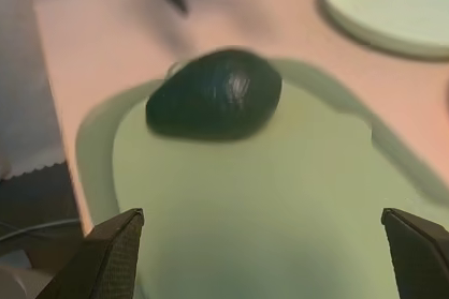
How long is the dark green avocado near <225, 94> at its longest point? about 8.3 cm
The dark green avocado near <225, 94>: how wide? about 5.4 cm
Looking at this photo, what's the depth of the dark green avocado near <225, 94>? about 25.7 cm
